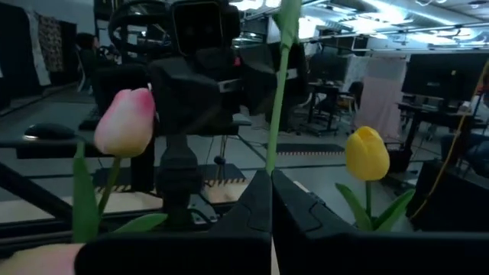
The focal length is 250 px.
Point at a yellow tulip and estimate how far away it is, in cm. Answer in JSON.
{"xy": [367, 155], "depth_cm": 20.8}
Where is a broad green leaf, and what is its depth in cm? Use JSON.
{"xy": [398, 206], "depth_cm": 23.3}
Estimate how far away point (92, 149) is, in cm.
75.4
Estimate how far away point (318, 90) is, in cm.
487.9
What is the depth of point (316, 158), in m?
3.419
